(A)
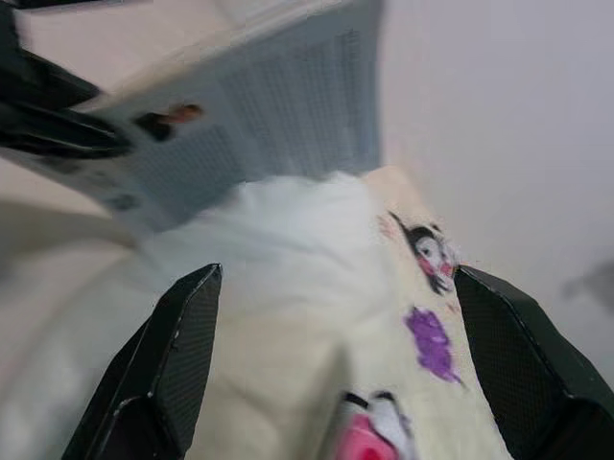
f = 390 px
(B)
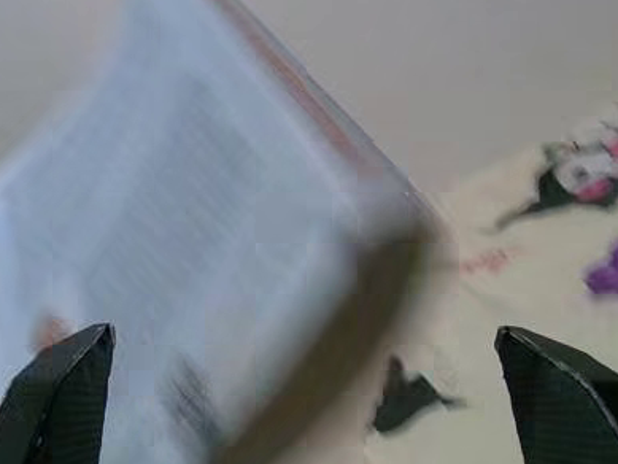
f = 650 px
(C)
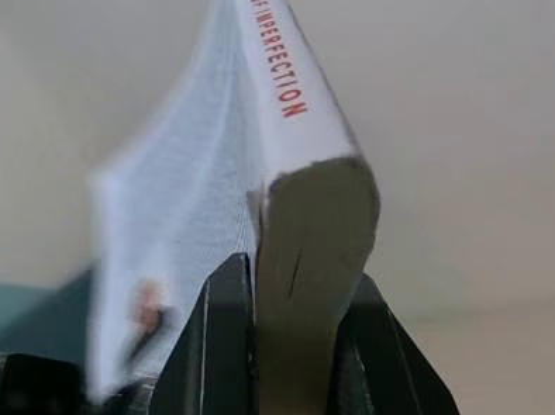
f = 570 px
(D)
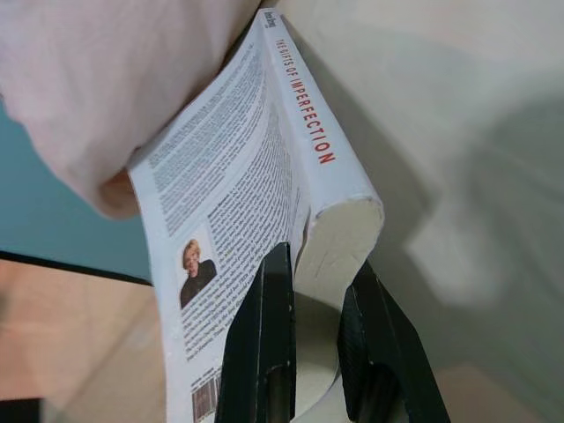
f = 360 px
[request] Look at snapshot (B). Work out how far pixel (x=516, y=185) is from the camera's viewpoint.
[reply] About 92.0 cm
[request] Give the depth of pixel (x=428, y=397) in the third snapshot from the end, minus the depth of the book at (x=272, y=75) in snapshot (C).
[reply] 48.0 cm
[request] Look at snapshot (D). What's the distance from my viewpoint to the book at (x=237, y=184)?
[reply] About 17.0 cm
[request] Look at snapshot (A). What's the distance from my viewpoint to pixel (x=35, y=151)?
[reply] About 18.7 cm
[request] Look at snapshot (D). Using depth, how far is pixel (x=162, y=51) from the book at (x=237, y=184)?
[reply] About 11.4 cm
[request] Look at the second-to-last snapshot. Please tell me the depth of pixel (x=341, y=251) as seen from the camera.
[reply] About 7.2 cm
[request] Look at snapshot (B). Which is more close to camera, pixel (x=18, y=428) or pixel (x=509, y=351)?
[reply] Pixel (x=18, y=428)
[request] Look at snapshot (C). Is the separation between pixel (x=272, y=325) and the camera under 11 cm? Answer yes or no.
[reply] Yes
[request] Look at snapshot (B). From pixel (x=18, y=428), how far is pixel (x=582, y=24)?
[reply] About 95.5 cm
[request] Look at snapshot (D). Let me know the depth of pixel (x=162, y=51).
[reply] About 22.3 cm
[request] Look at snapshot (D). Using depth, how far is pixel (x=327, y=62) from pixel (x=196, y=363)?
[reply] About 15.2 cm
